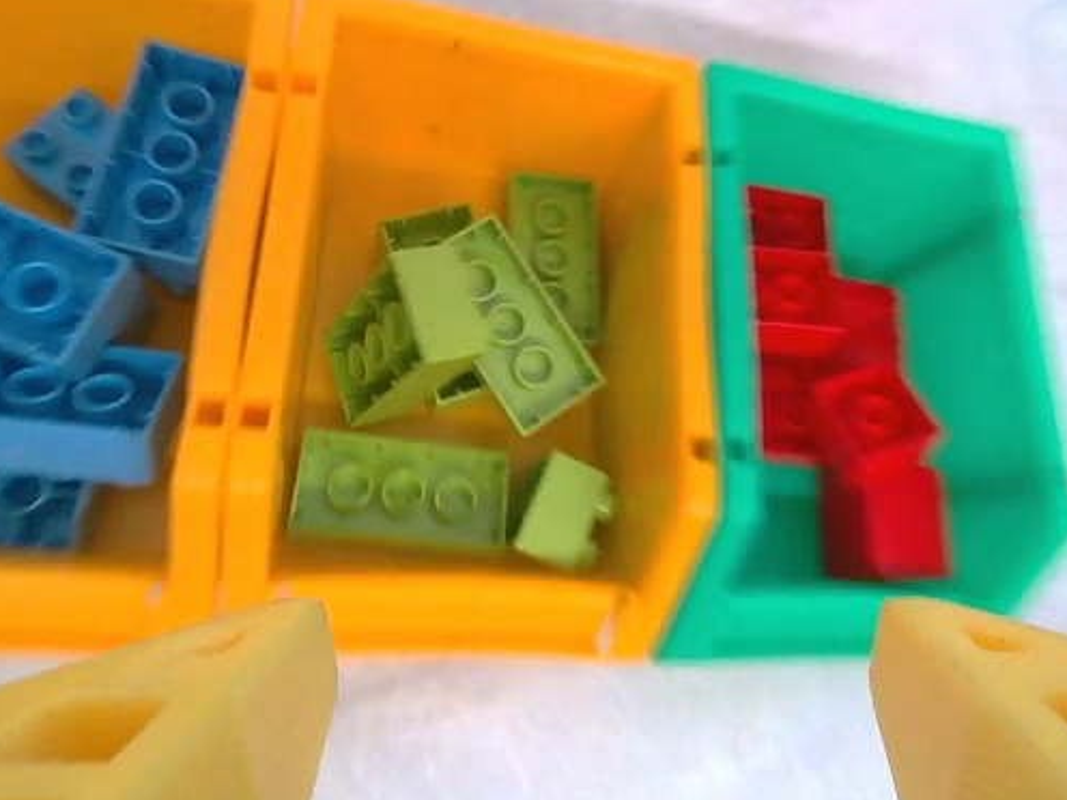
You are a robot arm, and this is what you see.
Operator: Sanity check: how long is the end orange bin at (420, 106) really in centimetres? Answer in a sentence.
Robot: The estimated length of the end orange bin at (420, 106) is 17.9 cm.
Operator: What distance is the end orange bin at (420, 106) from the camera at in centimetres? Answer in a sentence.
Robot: From the viewpoint of this photo, the end orange bin at (420, 106) is 27.3 cm away.
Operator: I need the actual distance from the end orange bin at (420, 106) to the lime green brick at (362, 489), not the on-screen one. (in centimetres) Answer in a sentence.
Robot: Measured in 3D, the distance from the end orange bin at (420, 106) to the lime green brick at (362, 489) is 12.2 cm.
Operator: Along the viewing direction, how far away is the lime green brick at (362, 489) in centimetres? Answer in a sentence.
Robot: In this image, the depth of the lime green brick at (362, 489) is roughly 25.1 cm.
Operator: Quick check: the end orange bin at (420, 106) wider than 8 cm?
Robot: Yes.
